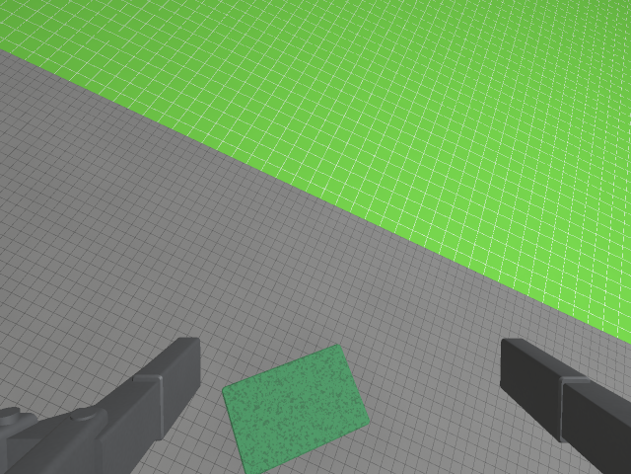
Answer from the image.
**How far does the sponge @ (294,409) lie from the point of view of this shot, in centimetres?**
32.2

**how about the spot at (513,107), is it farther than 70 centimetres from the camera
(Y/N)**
Y.

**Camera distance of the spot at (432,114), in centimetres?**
136.0

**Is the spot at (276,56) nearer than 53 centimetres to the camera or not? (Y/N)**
N.

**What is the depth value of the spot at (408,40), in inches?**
58.5

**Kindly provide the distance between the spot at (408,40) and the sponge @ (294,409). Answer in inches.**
58.3

